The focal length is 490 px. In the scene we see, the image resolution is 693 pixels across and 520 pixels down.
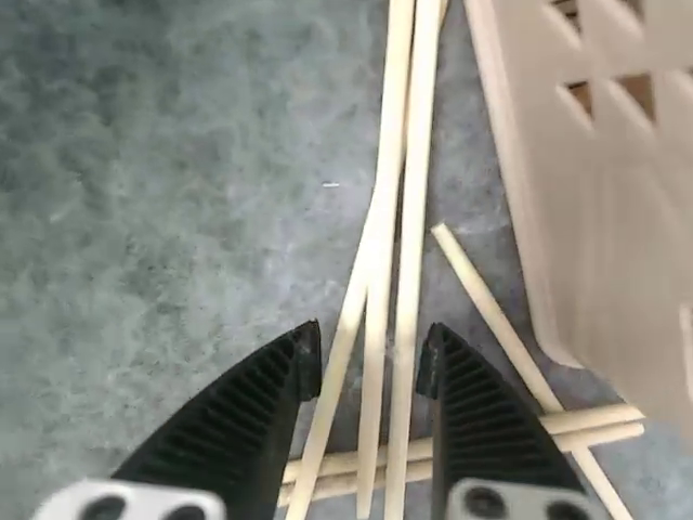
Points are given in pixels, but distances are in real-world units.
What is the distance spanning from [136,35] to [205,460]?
97mm

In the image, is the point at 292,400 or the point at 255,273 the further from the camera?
the point at 255,273

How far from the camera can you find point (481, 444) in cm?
8.8

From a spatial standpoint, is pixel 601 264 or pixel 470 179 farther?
pixel 470 179

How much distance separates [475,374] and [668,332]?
0.038 meters

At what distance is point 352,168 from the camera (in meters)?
0.132

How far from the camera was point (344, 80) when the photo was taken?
0.126 meters

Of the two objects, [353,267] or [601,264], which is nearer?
[601,264]

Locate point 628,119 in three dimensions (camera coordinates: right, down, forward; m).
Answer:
(0.047, -0.024, 0.085)

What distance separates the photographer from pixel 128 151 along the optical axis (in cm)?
12.2

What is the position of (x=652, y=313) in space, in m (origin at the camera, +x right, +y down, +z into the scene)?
(0.058, 0.010, 0.097)

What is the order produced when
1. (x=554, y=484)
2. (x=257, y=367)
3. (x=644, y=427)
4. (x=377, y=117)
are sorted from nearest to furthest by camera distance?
(x=554, y=484) < (x=257, y=367) < (x=377, y=117) < (x=644, y=427)

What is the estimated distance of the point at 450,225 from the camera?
0.140 metres

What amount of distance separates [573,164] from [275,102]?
0.239 ft

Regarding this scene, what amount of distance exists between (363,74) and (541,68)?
4.4 cm

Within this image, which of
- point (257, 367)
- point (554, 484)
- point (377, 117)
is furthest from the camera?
point (377, 117)

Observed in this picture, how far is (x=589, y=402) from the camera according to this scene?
162 millimetres

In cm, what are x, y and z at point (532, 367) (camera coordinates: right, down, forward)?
(5.5, 3.3, 15.3)

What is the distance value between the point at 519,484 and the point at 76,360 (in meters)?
0.116

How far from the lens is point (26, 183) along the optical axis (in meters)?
0.120

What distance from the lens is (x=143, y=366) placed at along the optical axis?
0.136 meters

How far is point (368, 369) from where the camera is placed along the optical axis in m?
0.141

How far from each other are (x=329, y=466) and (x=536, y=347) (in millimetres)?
74
